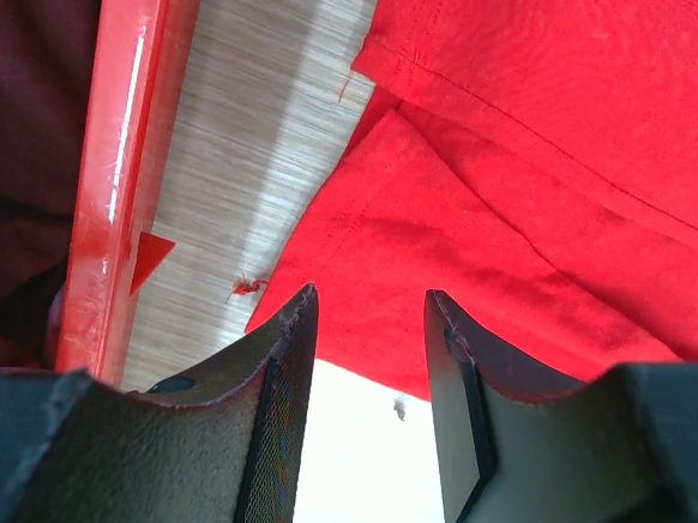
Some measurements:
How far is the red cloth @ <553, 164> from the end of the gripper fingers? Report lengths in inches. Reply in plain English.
approx 3.9 inches
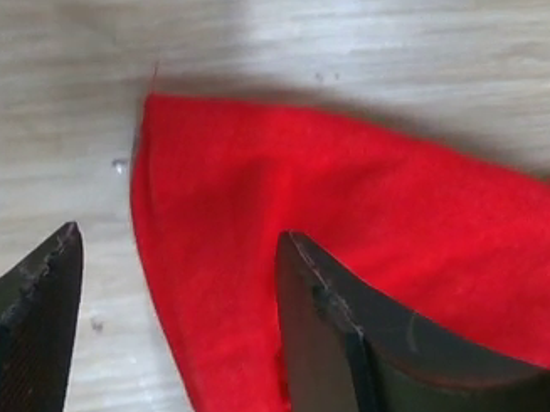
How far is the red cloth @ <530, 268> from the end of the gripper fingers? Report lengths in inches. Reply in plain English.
approx 4.4 inches
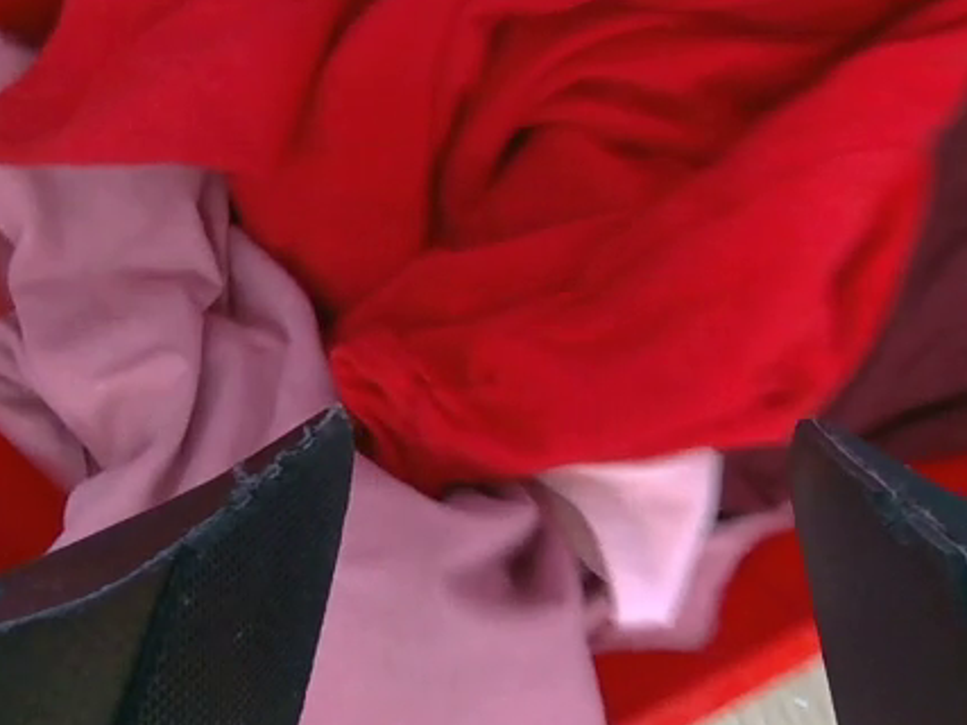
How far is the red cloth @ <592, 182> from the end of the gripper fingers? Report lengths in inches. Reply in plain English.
approx 4.4 inches
